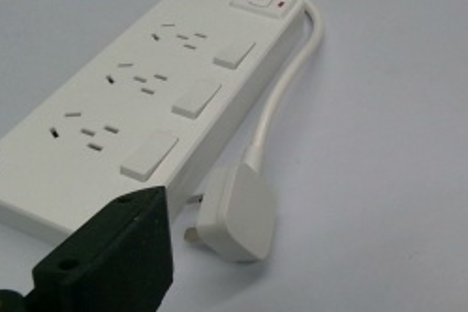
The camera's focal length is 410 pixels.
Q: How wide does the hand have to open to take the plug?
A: 3.5cm.
